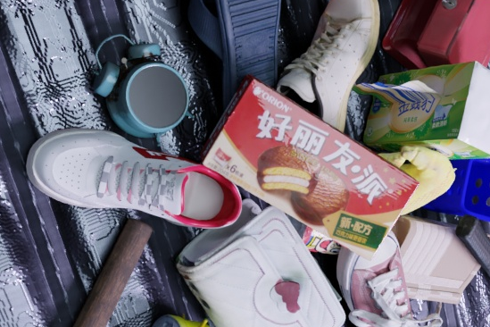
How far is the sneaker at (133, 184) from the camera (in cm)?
89.8
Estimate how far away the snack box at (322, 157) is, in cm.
95.6
